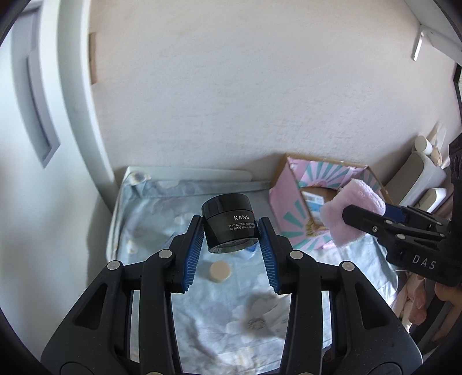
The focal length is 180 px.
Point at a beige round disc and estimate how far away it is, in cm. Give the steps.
Position in the image: (221, 271)
Opposite edges: (208, 271), (231, 271)
Span in the image = 231 - 208 = 23 px
Physical span: about 3.5 cm
Distance from the camera = focal length * physical span / span in the image = 180 * 3.5 / 23 = 27.4 cm
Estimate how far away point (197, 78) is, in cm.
23.4
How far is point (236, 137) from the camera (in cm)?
31.7
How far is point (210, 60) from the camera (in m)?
0.213
